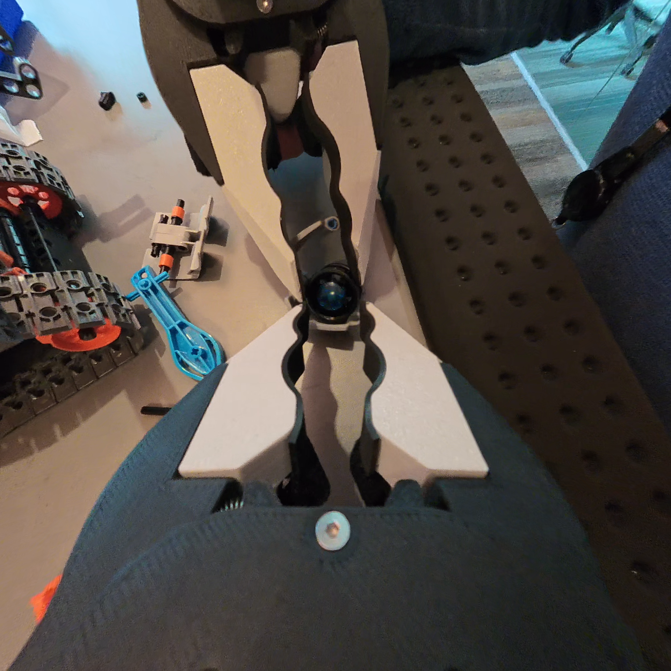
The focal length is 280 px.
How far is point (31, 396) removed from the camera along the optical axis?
6.49 inches

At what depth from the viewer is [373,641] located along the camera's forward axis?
0.038 metres

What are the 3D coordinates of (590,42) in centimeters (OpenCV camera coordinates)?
(178.0, -204.6, 196.8)

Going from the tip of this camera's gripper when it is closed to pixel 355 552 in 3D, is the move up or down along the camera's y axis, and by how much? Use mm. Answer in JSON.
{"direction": "down", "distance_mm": 51}

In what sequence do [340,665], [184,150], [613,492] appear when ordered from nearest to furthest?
[340,665], [613,492], [184,150]

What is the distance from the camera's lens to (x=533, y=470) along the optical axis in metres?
0.062

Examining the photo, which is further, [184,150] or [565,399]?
[184,150]

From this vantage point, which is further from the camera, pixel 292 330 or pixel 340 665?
pixel 292 330

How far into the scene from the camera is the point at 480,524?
0.175ft

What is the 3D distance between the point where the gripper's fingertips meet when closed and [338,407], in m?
0.059

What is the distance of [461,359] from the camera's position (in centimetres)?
15.3

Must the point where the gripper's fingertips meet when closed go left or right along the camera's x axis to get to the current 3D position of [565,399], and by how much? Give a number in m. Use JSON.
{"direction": "right", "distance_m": 0.116}

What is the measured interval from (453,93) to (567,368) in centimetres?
22.1

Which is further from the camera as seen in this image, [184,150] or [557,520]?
[184,150]

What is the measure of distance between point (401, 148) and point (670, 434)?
22.9 centimetres

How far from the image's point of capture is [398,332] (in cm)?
10.9

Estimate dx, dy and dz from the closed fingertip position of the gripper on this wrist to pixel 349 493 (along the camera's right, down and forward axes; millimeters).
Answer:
(7, 100, -2)

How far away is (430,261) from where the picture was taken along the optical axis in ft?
0.564

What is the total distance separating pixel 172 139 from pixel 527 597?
33.0cm

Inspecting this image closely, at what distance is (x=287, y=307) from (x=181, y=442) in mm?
126

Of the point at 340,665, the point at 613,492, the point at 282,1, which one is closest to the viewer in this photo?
the point at 340,665

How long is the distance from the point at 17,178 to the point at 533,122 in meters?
2.426

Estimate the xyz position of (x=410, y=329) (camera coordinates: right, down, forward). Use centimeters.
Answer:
(4.7, -0.4, 17.9)

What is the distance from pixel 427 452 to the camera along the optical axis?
2.60 inches

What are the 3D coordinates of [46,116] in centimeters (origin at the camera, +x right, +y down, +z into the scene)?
(-25.8, -19.5, 25.1)

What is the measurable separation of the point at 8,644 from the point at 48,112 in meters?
0.381

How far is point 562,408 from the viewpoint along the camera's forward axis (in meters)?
0.141
